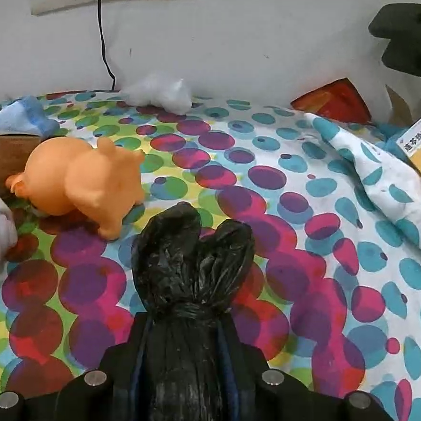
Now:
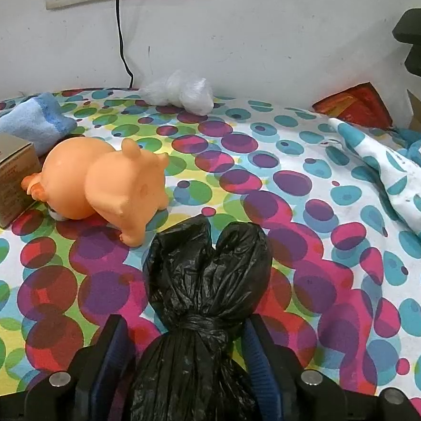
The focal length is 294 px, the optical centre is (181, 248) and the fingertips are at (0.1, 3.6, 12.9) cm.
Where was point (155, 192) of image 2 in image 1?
[131, 188]
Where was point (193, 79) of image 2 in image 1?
[170, 80]
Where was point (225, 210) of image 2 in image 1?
[199, 204]
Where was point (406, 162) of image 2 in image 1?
[382, 154]
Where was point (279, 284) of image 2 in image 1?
[252, 273]
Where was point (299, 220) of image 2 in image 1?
[273, 212]
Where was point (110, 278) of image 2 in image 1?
[88, 270]
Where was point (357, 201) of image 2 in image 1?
[332, 193]
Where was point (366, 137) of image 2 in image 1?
[341, 130]
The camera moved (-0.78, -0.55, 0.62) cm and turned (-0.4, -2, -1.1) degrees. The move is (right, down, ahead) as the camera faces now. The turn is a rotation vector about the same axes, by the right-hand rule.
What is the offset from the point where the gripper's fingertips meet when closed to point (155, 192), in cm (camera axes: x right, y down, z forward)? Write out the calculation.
In image 1: (131, 188)
Lens distortion: too large to triangulate
Estimated depth ≈ 15.6 cm
Right of the camera = (x − centre x) × depth / focal length = (155 − 181) × 15.6 / 294 = -1.4 cm
Down from the camera = (y − centre y) × depth / focal length = (192 − 248) × 15.6 / 294 = -3.0 cm
Offset = (right, down, depth) − fingertips = (-1.4, -3.0, 15.6) − (0.1, 3.6, 12.9) = (-1.5, -6.6, 2.7) cm
Would closing now pinch that exact spot? no
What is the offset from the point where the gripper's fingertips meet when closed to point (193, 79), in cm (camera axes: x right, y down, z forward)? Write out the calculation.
In image 1: (170, 80)
Lens distortion: too large to triangulate
Estimated depth ≈ 22.3 cm
Right of the camera ≈ 1.0 cm
Down from the camera ≈ -14.5 cm
Offset = (right, down, depth) − fingertips = (1.0, -14.5, 22.3) − (0.1, 3.6, 12.9) = (0.9, -18.1, 9.4) cm
Would closing now pinch that exact spot? no
